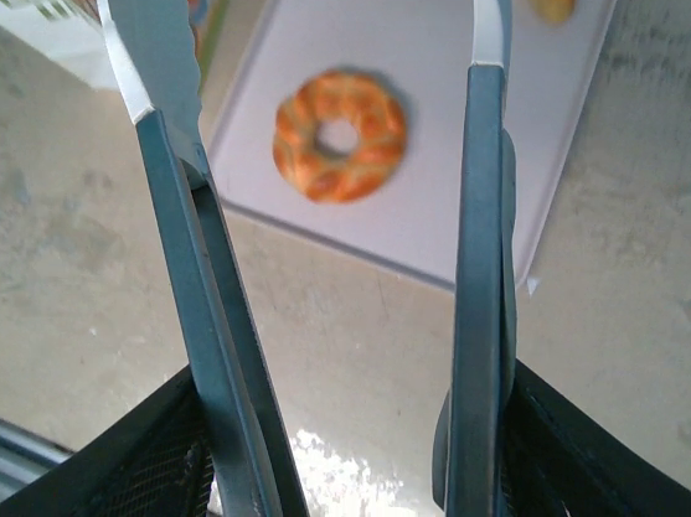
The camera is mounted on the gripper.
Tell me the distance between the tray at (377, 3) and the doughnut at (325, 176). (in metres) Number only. 0.163
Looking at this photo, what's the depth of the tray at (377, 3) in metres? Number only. 0.411
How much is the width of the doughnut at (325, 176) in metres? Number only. 0.102
